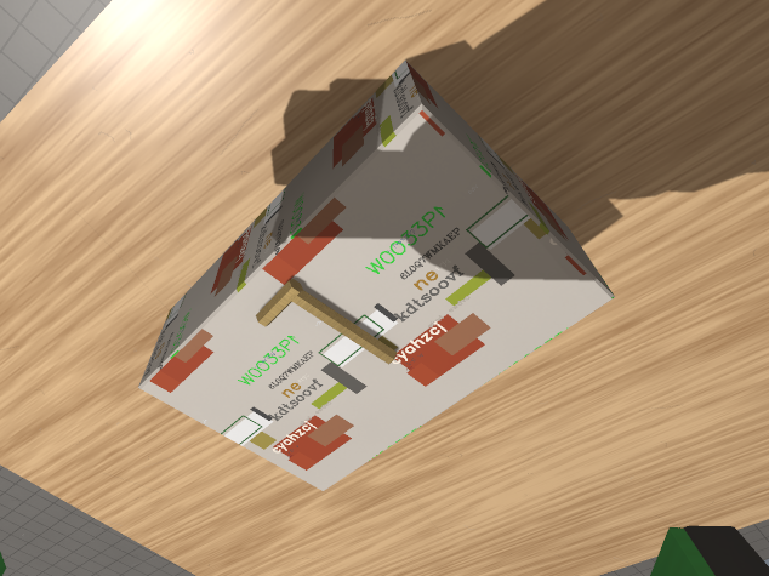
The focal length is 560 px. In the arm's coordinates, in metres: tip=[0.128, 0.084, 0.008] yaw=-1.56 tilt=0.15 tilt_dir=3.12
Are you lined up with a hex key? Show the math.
Hex key: pixel (325, 315)
Where the gripper would land: (333, 273)
Error right in the picture ≈ -0.002 m
Error up in the picture ≈ -0.011 m
Picture right, in the arm's axes = (cos(yaw), sin(yaw)) = (cos(-1.56), sin(-1.56)) = (0.011, -1.000)
Picture up, in the arm's axes = (-sin(yaw), cos(yaw)) = (1.000, 0.011)
Move = error right × picture right + error up × picture up = -0.002 × (0.011, -1.000) + (-0.011) × (1.000, 0.011) = (-0.011, 0.002) m
Target = tip + move = (0.128, 0.084) + (-0.011, 0.002) = (0.117, 0.086) m
Length of the move = √((-0.011)² + 0.002²) = 0.011 m
Lined up (within 0.02 m)? 0.011 < 0.02, so yes
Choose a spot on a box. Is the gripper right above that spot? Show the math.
Box: pixel (388, 269)
Where the gripper would land: (333, 273)
Error right in the picture ≈ 0.014 m
Error up in the picture ≈ 0.002 m
Picture right, in the arm's axes = (cos(yaw), sin(yaw)) = (cos(-1.56), sin(-1.56)) = (0.011, -1.000)
Picture up, in the arm's axes = (-sin(yaw), cos(yaw)) = (1.000, 0.011)
Move = error right × picture right + error up × picture up = 0.014 × (0.011, -1.000) + 0.002 × (1.000, 0.011) = (0.002, -0.014) m
Target = tip + move = (0.128, 0.084) + (0.002, -0.014) = (0.130, 0.070) m
Length of the move = √(0.002² + (-0.014)²) = 0.014 m
Lined up (within 0.02 m)? 0.014 < 0.02, so yes
